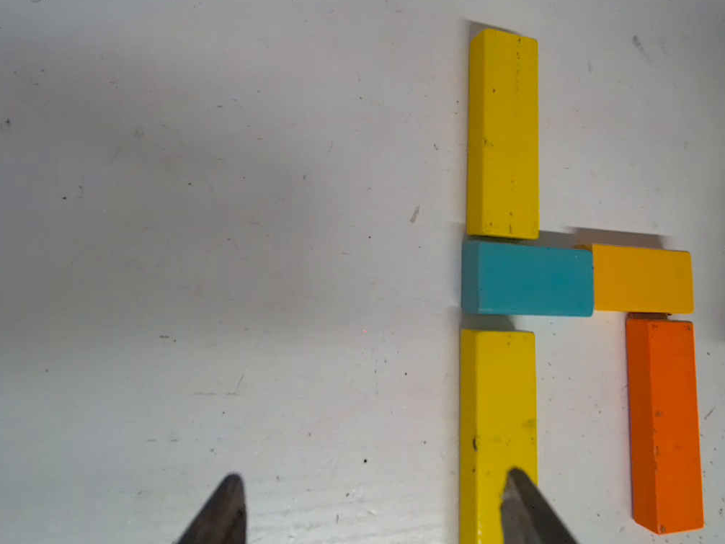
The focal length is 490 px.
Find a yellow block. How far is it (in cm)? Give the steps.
Location: (495, 357)
Opposite edges: (460, 455), (536, 455)
Apparent size = 536 - 460 = 76 px
True size ≈ 3.2 cm
Depth = focal length · true size / apparent size = 490 · 3.2 / 76 = 20.6 cm
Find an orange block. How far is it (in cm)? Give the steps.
Location: (663, 390)
Opposite edges: (631, 426), (698, 423)
Apparent size = √((698 - 631)² + (426 - 423)²) = 67 px
True size ≈ 3.2 cm
Depth = focal length · true size / apparent size = 490 · 3.2 / 67 = 23.4 cm
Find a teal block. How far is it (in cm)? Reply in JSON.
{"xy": [519, 279], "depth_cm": 21.2}
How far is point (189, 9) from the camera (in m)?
0.20
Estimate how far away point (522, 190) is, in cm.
21.9
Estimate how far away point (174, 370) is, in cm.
18.1
